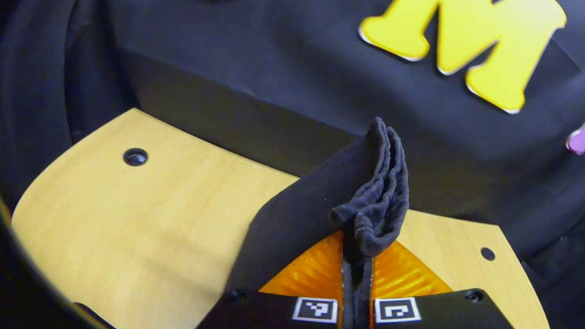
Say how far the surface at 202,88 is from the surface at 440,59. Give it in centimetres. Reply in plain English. The distance from the surface at 202,88 to the surface at 440,59 is 42.9 cm.
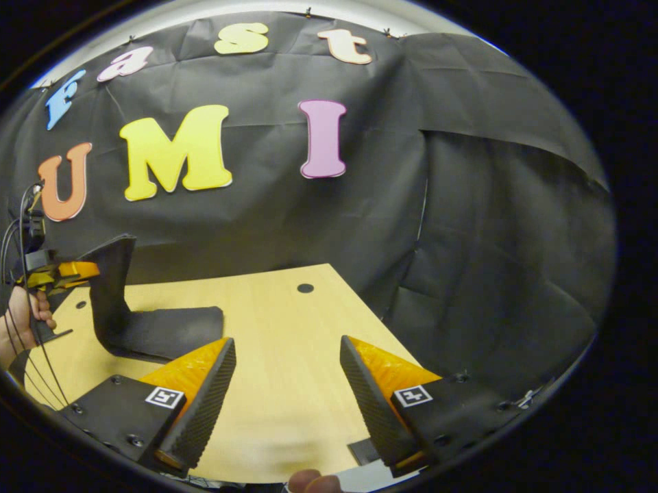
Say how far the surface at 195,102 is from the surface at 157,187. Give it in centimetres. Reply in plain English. The distance from the surface at 195,102 to the surface at 157,187 is 35.1 cm.
